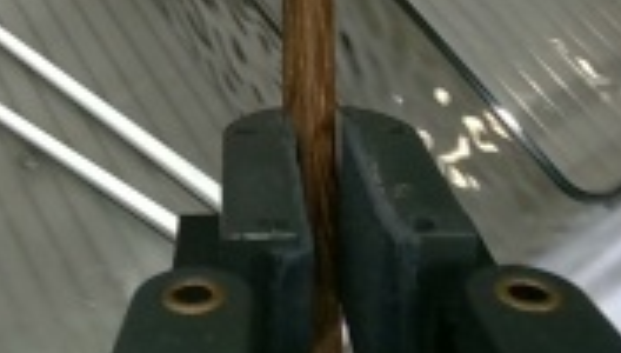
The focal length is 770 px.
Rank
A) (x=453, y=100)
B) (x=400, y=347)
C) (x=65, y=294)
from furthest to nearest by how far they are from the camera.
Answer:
(x=65, y=294)
(x=453, y=100)
(x=400, y=347)

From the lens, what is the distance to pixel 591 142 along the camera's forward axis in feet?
0.983

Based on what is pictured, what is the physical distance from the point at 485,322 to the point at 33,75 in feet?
0.823

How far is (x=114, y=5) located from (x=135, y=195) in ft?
0.288

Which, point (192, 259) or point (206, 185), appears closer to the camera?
point (192, 259)

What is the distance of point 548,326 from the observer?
2.65 inches

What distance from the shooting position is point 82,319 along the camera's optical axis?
24.6cm

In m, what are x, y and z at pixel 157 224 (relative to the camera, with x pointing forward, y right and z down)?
(0.259, -0.053, 0.016)

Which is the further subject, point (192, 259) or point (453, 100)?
point (453, 100)

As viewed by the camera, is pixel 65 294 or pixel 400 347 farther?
pixel 65 294

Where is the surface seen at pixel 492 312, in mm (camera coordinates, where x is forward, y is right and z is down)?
(69, 16, 12)

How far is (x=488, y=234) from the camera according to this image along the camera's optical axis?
9.83 inches

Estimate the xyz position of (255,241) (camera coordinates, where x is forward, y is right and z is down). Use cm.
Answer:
(7.7, -0.6, 0.6)

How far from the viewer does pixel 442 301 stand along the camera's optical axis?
0.077m

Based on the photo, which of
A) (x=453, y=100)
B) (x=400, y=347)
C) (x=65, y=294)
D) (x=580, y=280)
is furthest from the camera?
(x=580, y=280)

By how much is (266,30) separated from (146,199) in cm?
7.8

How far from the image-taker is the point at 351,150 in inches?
3.77

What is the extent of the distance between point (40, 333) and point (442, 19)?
0.644 ft

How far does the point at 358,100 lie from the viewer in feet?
0.916

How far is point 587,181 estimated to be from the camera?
0.960ft

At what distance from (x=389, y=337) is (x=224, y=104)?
216mm

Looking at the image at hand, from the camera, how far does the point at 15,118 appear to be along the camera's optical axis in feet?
0.885
